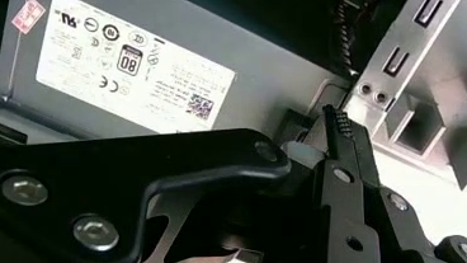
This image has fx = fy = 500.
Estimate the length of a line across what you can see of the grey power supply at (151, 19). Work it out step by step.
Real size ≈ 15.6 cm
Endpoints: (7, 22), (329, 17)
Apparent size = √((329 - 7)² + (22 - 17)²) = 322 px
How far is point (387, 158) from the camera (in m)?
0.41
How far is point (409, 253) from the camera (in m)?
0.10
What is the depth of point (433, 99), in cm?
37.6
